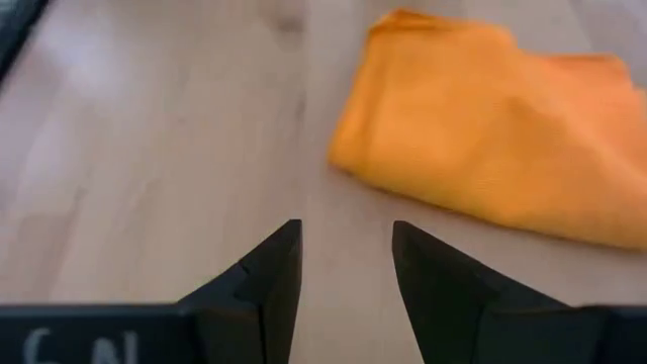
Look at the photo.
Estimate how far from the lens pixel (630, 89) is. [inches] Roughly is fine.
9 inches
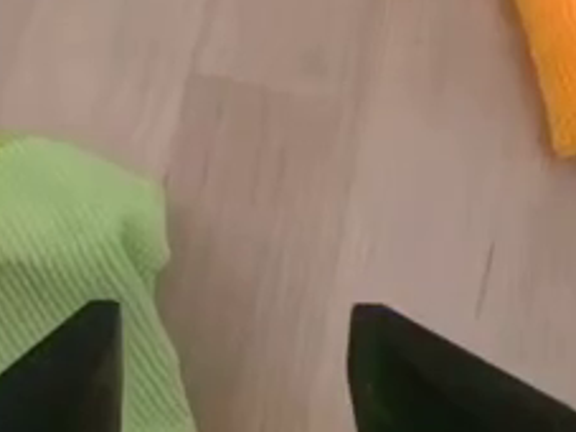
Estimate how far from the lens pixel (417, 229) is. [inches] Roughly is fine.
8 inches
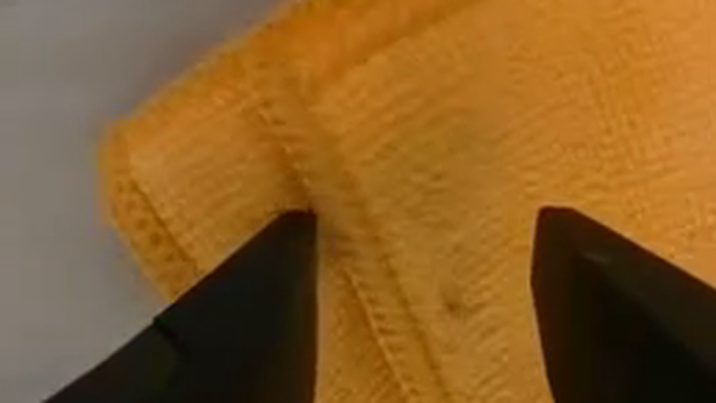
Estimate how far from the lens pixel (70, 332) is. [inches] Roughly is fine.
5 inches
